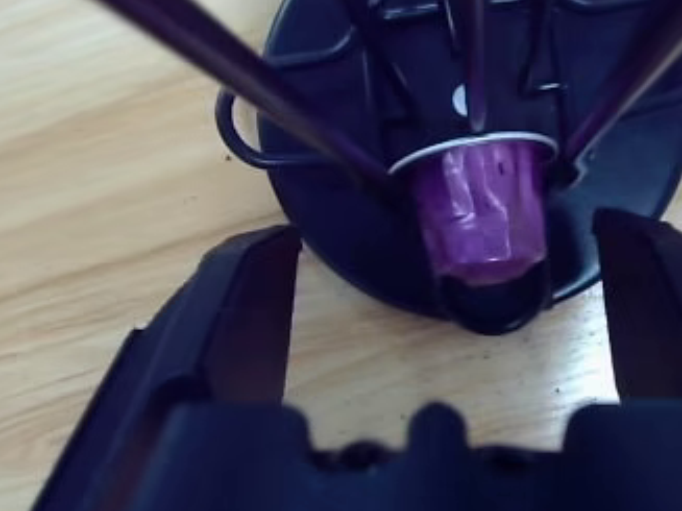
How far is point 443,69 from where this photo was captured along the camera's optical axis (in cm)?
15.4

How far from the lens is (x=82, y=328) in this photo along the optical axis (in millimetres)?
186

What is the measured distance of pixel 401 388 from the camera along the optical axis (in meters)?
0.165

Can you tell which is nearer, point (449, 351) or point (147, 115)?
point (449, 351)

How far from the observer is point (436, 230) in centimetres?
12.4

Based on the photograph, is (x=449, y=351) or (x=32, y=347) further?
(x=32, y=347)

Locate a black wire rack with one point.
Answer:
[470, 147]

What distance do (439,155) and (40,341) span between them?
0.432 feet

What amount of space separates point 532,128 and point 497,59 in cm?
1.9

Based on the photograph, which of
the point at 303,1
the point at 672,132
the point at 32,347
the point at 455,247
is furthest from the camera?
the point at 32,347

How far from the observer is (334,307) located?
0.169 metres

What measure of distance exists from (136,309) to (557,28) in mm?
135

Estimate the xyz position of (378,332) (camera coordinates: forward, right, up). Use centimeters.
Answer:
(16.6, 1.0, -2.1)

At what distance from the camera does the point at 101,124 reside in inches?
7.32

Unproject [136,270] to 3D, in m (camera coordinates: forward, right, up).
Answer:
(0.183, -0.056, -0.004)

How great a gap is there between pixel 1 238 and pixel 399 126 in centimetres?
12.0

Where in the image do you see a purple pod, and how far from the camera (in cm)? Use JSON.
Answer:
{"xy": [478, 205], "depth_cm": 11.9}

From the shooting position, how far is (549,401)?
156 mm

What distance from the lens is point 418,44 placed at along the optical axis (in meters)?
0.155
